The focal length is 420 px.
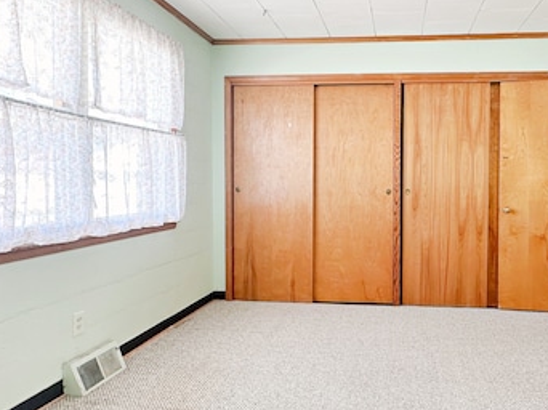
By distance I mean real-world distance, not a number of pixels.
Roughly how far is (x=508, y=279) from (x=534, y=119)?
55.2 inches

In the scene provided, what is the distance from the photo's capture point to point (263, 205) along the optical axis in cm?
399

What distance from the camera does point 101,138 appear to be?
2604 millimetres

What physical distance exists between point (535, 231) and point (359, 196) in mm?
1564

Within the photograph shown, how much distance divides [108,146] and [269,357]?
1.59 meters

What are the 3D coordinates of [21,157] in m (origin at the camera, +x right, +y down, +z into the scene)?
(-1.04, -0.21, 2.09)

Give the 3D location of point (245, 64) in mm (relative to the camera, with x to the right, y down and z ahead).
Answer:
(-213, -1294, 3970)

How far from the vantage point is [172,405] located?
225cm

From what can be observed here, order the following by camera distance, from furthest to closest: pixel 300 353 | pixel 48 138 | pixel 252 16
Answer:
pixel 252 16
pixel 300 353
pixel 48 138

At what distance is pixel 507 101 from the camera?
128 inches

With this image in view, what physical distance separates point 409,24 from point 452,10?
423 mm

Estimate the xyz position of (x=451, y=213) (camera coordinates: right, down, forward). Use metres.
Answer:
(1.58, 0.08, 3.48)

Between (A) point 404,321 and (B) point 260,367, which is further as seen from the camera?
(A) point 404,321

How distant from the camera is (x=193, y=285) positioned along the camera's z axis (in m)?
3.82

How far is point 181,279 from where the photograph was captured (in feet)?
11.9

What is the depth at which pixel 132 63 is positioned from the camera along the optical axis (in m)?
2.85

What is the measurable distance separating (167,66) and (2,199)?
1577 mm

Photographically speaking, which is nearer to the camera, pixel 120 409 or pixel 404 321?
pixel 120 409

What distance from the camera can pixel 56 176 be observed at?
227cm

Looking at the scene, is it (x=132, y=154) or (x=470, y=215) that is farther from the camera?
(x=470, y=215)

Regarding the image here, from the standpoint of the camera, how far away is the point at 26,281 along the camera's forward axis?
223 cm

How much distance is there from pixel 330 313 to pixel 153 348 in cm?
138

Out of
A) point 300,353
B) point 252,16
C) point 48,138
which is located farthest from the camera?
point 252,16
